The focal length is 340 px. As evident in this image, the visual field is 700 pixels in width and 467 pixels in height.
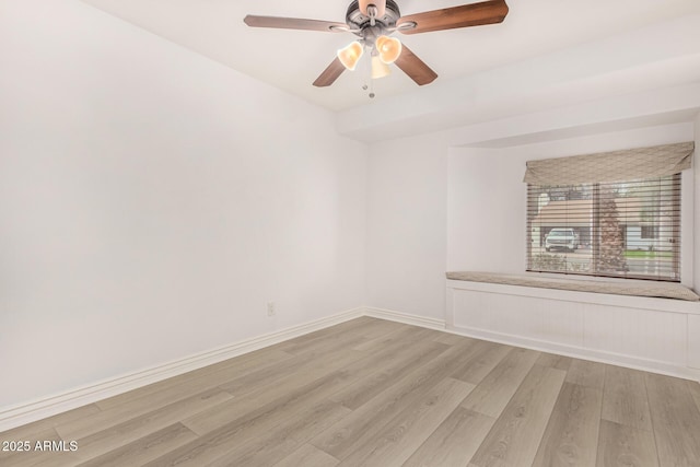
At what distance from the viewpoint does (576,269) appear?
3492mm

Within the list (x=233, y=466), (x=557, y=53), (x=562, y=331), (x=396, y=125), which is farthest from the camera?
(x=396, y=125)

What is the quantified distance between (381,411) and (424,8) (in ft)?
8.08

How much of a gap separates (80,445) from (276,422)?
0.95 metres

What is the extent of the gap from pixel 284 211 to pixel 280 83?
3.92 feet

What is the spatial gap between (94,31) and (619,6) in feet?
10.5

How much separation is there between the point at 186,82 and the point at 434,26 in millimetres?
1861

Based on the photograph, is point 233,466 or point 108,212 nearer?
point 233,466

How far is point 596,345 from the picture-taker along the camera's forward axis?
2.88 metres

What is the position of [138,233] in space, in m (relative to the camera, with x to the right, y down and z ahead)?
(-1.44, 0.00, 2.30)

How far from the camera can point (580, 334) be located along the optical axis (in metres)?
2.95

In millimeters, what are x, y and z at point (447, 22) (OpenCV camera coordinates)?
(500, -1078, 1727)

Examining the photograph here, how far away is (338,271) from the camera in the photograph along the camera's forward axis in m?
4.00

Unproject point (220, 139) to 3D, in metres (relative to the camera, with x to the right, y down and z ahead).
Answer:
(-1.06, -0.77, 2.78)

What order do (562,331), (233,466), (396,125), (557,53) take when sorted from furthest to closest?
(396,125) > (562,331) > (557,53) > (233,466)

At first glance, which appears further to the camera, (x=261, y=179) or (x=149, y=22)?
(x=261, y=179)

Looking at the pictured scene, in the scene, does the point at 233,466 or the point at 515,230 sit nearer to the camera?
the point at 233,466

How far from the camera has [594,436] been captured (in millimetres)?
1786

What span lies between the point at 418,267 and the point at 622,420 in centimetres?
226

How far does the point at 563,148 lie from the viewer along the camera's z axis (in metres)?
3.49

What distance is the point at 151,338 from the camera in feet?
7.81

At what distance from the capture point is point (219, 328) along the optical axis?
279cm

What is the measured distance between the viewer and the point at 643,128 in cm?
307
